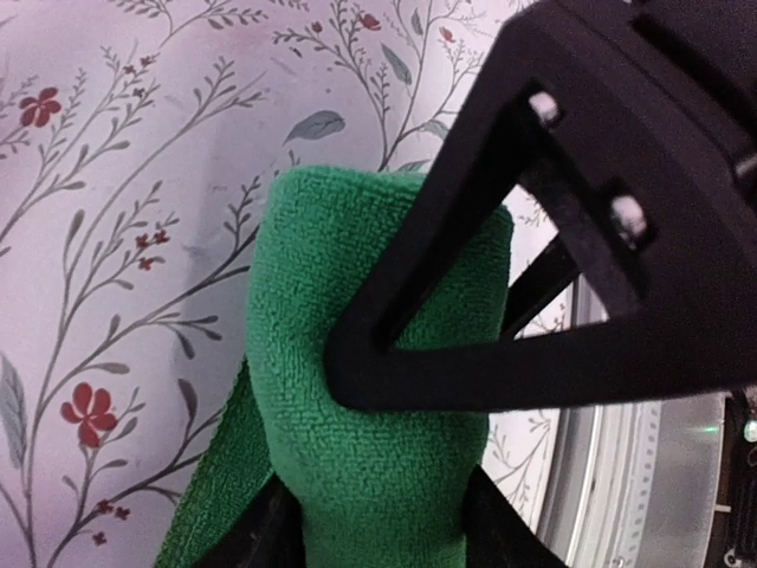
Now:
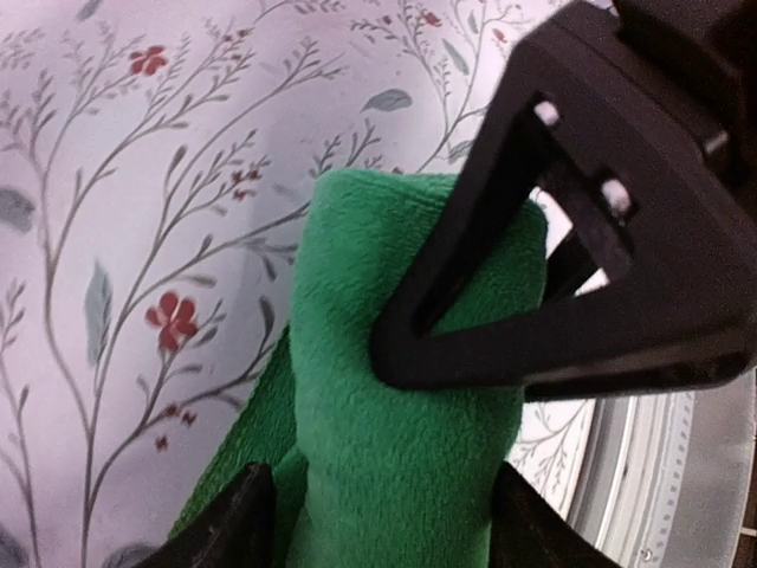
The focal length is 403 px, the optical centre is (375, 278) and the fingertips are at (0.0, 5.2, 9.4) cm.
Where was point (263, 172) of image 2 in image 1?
[171, 232]
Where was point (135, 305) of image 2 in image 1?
[49, 401]
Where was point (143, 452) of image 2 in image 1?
[84, 547]
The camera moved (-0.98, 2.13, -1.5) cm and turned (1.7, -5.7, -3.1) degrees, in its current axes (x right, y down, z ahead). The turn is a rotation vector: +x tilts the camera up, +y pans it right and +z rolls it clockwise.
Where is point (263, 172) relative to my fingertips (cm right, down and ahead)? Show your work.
Match in image 1: (171, 232)
Lens distortion: large, but it mostly cancels out here
Corrected for the turn = (171, 232) rotated by (-1.7, 5.7, 3.1) degrees = (222, 236)
Parallax in y = 236 - 172 = 64 px
Pixels from centre = 236 - 278 = -42 px
Depth = (focal length × move down - pixels from centre × move ahead) / parallax = (403 × 2.13 - (-42) × (-1.5)) / 64 = (858.39 - 63) / 64 = 795.39 / 64 = 12.4 cm
Right of the camera ≈ -3.6 cm
Down from the camera ≈ -3.4 cm
Offset = (right, down, depth) - fingertips = (-3.6, -3.4, 12.4) - (0.0, 5.2, 9.4) = (-3.6, -8.6, 3.0) cm
If I closed now, would that point be between the fingertips? no
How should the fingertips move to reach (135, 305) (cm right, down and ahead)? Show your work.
Match in image 1: (49, 401)
Lens distortion: too large to triangulate
Depth ≈ 9.6 cm
Right of the camera ≈ -6.5 cm
Down from the camera ≈ 0.7 cm
Offset = (right, down, depth) - fingertips = (-6.5, 0.7, 9.6) - (0.0, 5.2, 9.4) = (-6.5, -4.5, 0.2) cm
If I closed now, would that point be between the fingertips? no
